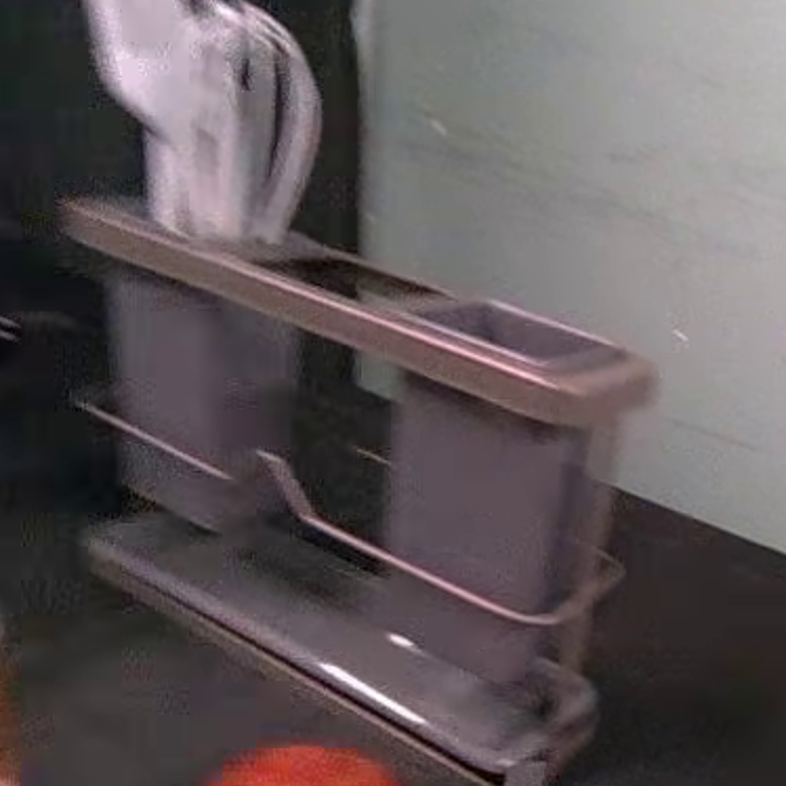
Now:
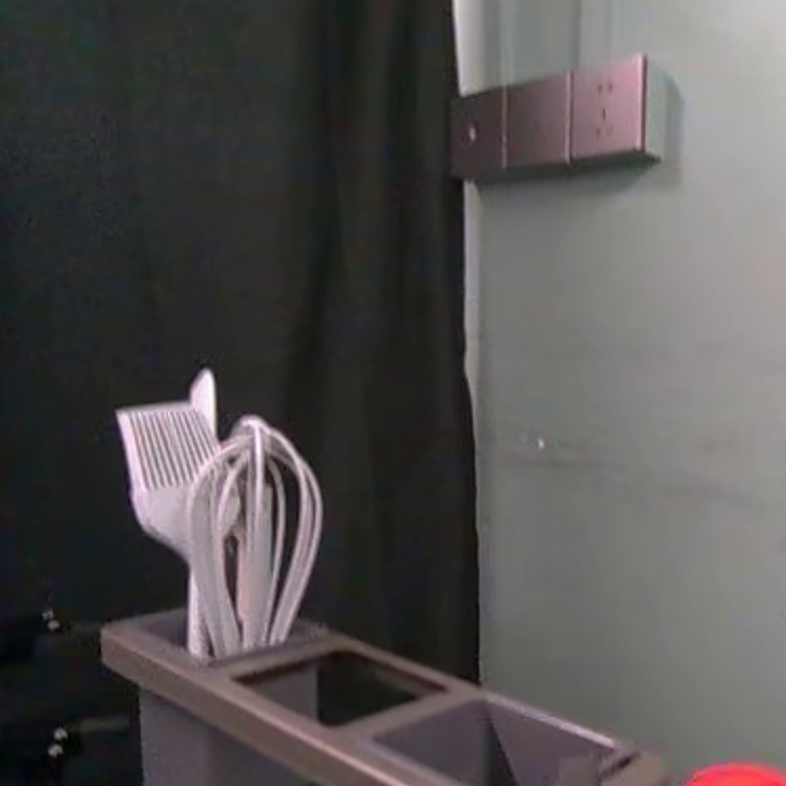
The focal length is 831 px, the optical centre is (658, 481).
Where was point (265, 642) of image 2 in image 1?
[253, 234]
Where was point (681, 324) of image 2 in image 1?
[606, 17]
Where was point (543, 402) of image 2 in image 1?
[443, 82]
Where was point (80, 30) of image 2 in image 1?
out of view
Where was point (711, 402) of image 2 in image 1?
[626, 109]
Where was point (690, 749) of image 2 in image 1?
hidden
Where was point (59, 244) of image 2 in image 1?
out of view
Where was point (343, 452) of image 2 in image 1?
hidden
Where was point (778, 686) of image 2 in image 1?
[652, 397]
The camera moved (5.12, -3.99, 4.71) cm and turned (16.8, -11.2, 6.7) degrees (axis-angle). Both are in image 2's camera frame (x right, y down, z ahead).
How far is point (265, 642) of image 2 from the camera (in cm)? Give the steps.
Same point in image 1: (253, 234)
Lens distortion: small
With the camera's turn undone = (253, 234) rotated by (-16.8, 11.2, -6.7) degrees = (439, 527)
Shift in x = 439 - 265 = 174 px
Pixels from centre = 439 - 658 = -219 px
Depth = (focal length * move right - pixels from centre * move ahead) / shift = (831 * 5.12 - (-219) * 4.71) / 174 = (4254.72 - (-1031.49)) / 174 = 5286.21 / 174 = 30.4 cm
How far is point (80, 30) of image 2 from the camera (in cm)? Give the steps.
Same point in image 1: out of view, so can't triangulate
Depth by eye: about 69.4 cm
